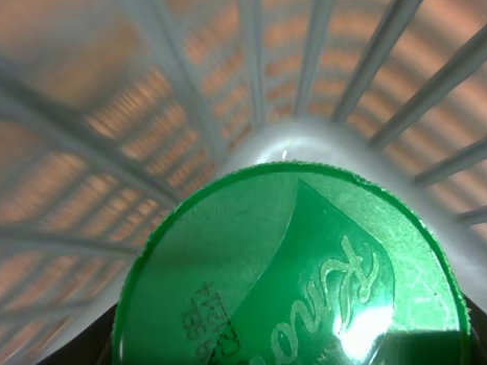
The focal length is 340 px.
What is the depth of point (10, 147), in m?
0.08
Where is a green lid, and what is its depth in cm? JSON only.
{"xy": [292, 270], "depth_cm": 6.7}
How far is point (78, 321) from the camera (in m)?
0.19
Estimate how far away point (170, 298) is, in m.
0.07
